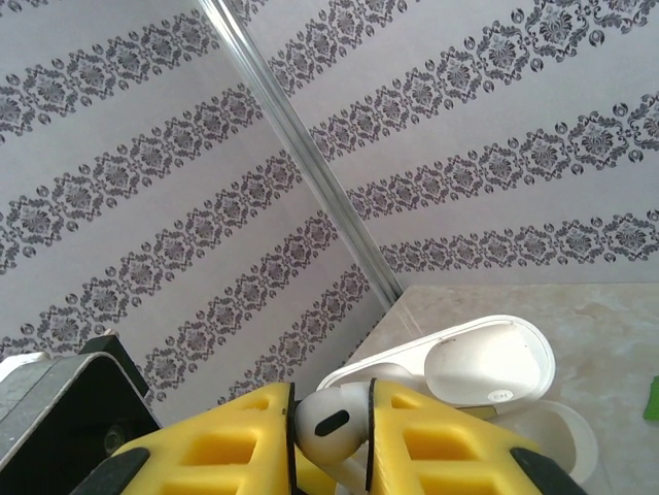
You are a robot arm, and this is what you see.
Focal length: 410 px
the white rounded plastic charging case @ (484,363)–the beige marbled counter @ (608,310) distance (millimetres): 522
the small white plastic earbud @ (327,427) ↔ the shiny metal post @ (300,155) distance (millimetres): 717
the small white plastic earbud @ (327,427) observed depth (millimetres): 84
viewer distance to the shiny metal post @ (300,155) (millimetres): 764
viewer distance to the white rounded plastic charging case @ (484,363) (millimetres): 97
